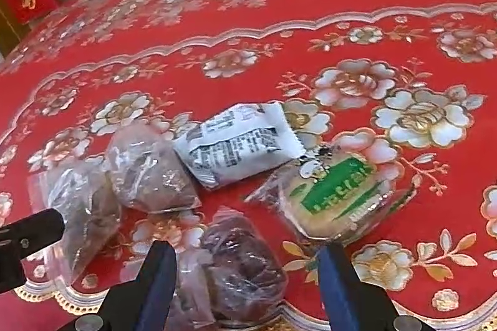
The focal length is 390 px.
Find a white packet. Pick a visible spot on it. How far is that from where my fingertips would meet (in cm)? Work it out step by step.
Where the fingertips would meet: pixel (248, 267), depth ~ 12.9 cm
White packet: pixel (251, 138), depth ~ 22.4 cm
Ahead = object depth - fingertip depth = 22.4 - 12.9 = 9.5 cm
Right of the fingertips ~ 0.3 cm
Down from the fingertips ~ -5.0 cm
Total distance = sqrt(ahead**2 + right**2 + down**2) = sqrt(9.5**2 + 0.3**2 + (-5.0)**2) = 10.7 cm
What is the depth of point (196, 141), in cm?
23.7
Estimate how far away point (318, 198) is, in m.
0.182
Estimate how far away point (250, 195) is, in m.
0.208
